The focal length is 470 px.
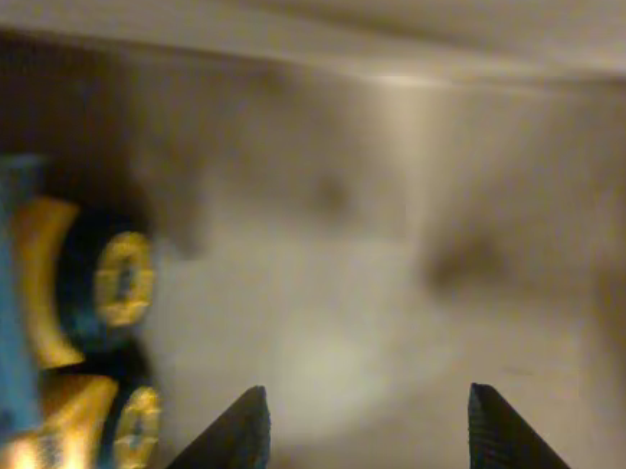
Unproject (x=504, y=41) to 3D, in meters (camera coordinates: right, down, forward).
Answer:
(0.046, -0.046, 0.108)

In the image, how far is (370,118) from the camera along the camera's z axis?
116mm

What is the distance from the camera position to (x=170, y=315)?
0.451 feet

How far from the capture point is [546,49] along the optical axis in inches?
4.21

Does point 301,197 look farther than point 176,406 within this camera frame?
No

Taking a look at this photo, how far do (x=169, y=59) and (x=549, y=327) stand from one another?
0.399 ft

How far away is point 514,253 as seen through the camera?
0.396ft

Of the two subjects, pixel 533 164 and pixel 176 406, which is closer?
pixel 533 164

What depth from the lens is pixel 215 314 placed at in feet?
0.445

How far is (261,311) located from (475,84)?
0.083 metres

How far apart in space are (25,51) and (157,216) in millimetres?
49

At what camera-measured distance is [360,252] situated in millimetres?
125

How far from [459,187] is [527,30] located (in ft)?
0.131

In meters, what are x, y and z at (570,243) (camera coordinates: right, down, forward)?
(0.069, 0.002, 0.118)

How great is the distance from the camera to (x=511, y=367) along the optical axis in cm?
12.9

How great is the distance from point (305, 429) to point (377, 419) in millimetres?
22

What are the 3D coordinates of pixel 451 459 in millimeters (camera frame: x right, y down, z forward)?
(43, 70, 139)

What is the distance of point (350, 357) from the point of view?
0.134 meters

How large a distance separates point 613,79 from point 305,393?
4.63 inches

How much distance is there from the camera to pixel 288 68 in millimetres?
115

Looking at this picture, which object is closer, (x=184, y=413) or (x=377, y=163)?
(x=377, y=163)
